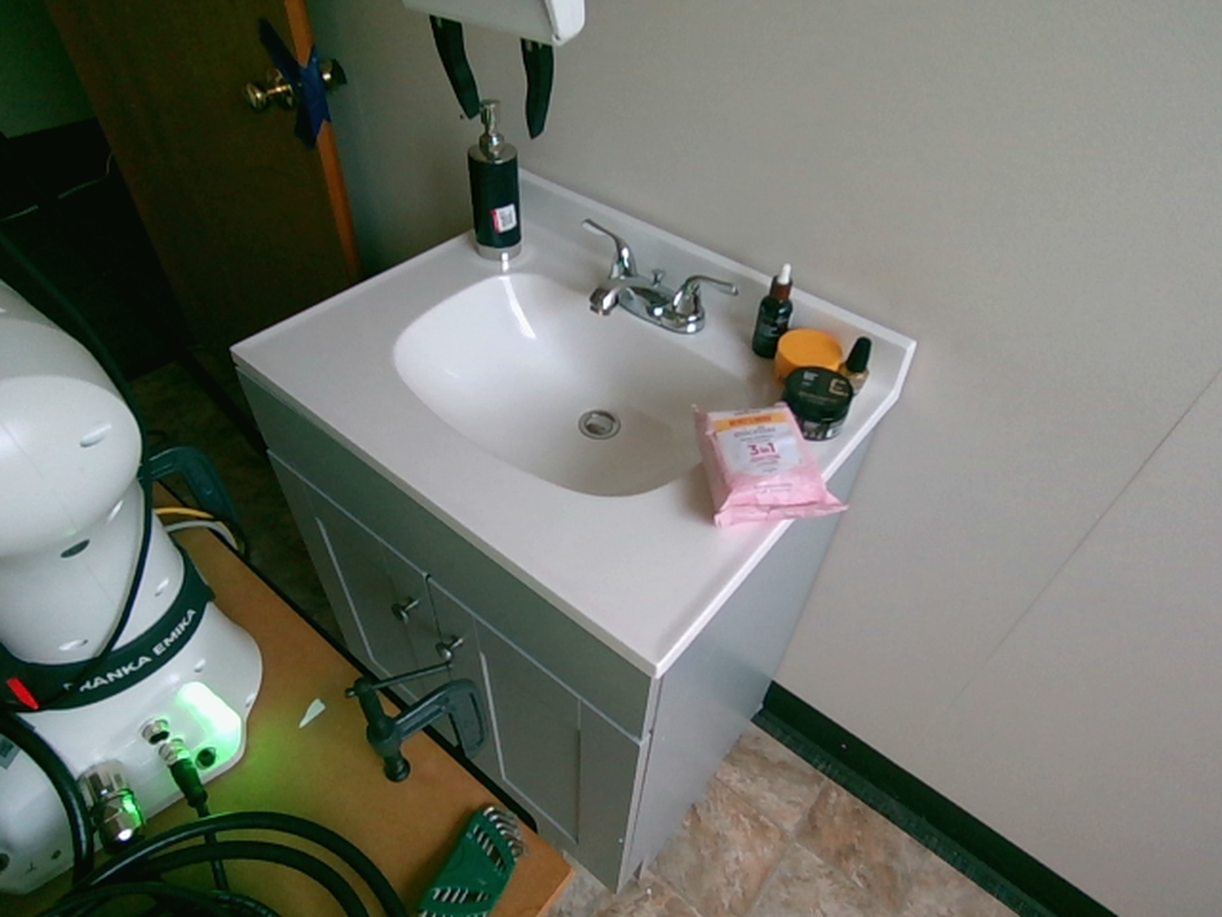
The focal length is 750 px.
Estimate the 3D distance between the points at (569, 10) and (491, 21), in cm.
8.5
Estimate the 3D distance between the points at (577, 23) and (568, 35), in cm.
1.3
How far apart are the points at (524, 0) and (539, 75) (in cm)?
6.6
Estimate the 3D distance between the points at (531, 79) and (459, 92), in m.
0.103
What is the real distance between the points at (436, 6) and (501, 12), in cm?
8.0
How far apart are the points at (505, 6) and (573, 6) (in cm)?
6.6
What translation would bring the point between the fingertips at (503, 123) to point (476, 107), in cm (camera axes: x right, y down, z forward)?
-3.0, -2.3, 1.5
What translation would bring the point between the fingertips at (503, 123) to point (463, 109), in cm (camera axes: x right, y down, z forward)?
-4.2, -1.6, 0.5
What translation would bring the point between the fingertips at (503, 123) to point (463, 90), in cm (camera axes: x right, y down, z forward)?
-3.9, -2.8, -1.1
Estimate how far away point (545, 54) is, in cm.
69.0
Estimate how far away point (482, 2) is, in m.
0.669
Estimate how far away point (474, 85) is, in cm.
76.9
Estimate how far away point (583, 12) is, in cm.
65.1
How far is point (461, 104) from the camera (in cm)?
77.1
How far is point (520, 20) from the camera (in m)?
0.658
